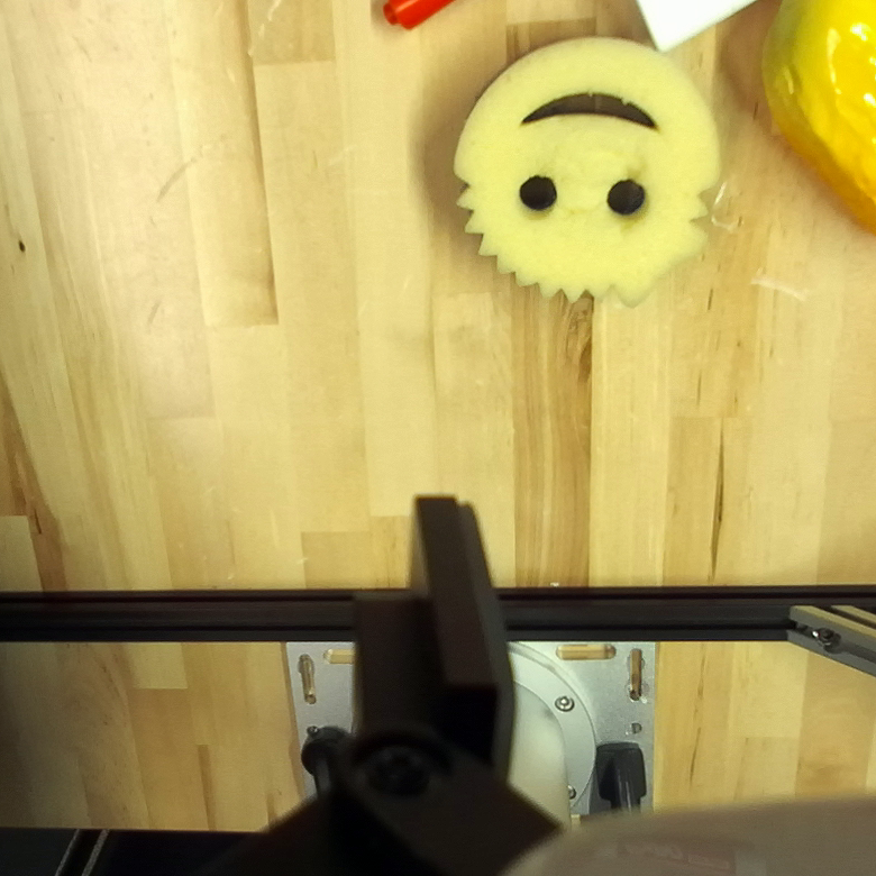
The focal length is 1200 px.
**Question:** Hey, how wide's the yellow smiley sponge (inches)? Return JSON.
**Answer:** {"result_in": 3.8}

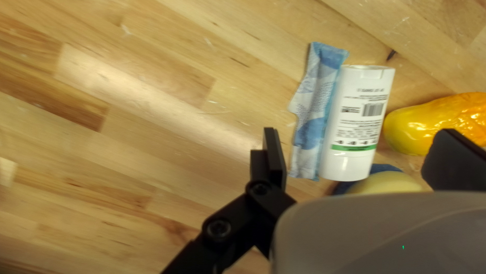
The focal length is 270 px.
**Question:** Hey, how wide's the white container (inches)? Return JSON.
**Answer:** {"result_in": 2.1}

